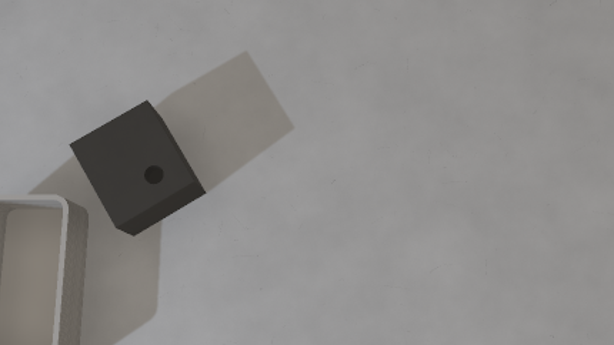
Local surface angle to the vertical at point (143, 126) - 90°
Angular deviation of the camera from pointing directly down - 11°
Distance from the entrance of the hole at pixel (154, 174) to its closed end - 18 millimetres
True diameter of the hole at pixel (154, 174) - 15 millimetres
